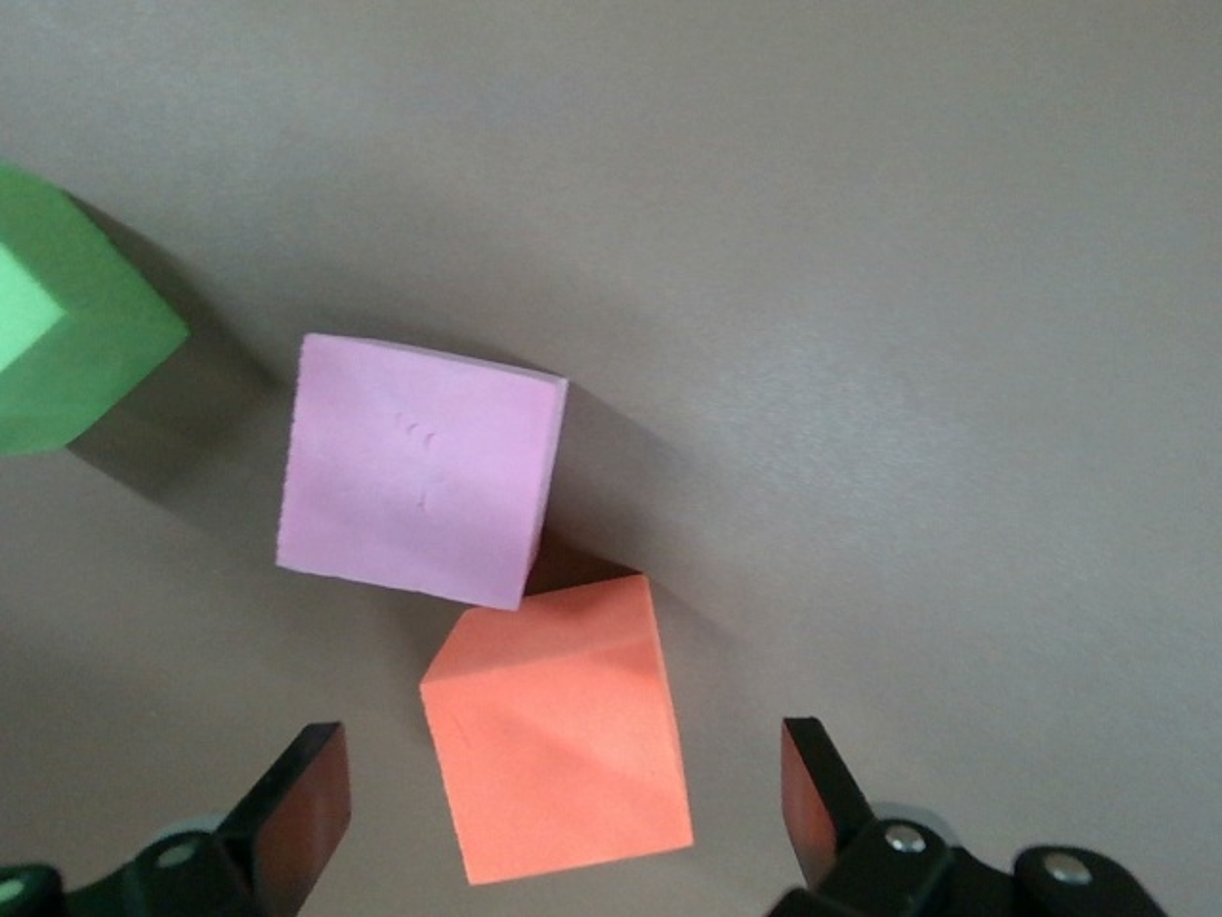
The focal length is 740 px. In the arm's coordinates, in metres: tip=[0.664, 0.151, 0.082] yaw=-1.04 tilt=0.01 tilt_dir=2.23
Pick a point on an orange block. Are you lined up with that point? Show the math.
Orange block: at (548, 711)
Where the gripper would land: (573, 680)
Offset right in the picture: about -0.006 m
Offset up in the picture: about -0.008 m
Picture right, in the arm's axes = (cos(yaw), sin(yaw)) = (cos(-1.04), sin(-1.04)) = (0.506, -0.862)
Picture up, in the arm's axes = (-sin(yaw), cos(yaw)) = (0.862, 0.506)
Move = offset right * picture right + offset up * picture up = -0.006 * (0.506, -0.862) + (-0.008) * (0.862, 0.506) = (-0.010, 0.001) m
New position = tip + move = (0.664, 0.151) + (-0.010, 0.001) = (0.654, 0.152) m
Distance to move = sqrt((-0.010)^2 + 0.001^2) = 0.010 m
Lined up (within 0.02 m)? 0.010 < 0.02, so yes
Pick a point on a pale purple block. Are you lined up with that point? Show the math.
Pale purple block: at (422, 449)
Where the gripper would land: (573, 680)
Offset right in the picture: about -0.035 m
Offset up in the picture: about 0.061 m
Picture right, in the arm's axes = (cos(yaw), sin(yaw)) = (cos(-1.04), sin(-1.04)) = (0.506, -0.862)
Picture up, in the arm's axes = (-sin(yaw), cos(yaw)) = (0.862, 0.506)
Move = offset right * picture right + offset up * picture up = -0.035 * (0.506, -0.862) + 0.061 * (0.862, 0.506) = (0.035, 0.061) m
New position = tip + move = (0.664, 0.151) + (0.035, 0.061) = (0.699, 0.212) m
Distance to move = sqrt(0.035^2 + 0.061^2) = 0.070 m
Lined up (within 0.02 m)? 0.070 >= 0.02, so no
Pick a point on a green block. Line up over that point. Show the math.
Green block: at (86, 329)
Where the gripper would land: (573, 680)
Offset right in the picture: about -0.125 m
Offset up in the picture: about 0.092 m
Picture right, in the arm's axes = (cos(yaw), sin(yaw)) = (cos(-1.04), sin(-1.04)) = (0.506, -0.862)
Picture up, in the arm's axes = (-sin(yaw), cos(yaw)) = (0.862, 0.506)
Move = offset right * picture right + offset up * picture up = -0.125 * (0.506, -0.862) + 0.092 * (0.862, 0.506) = (0.016, 0.154) m
New position = tip + move = (0.664, 0.151) + (0.016, 0.154) = (0.680, 0.305) m
Distance to move = sqrt(0.016^2 + 0.154^2) = 0.155 m
Already lined up (within 0.02 m)? 0.155 >= 0.02, so no
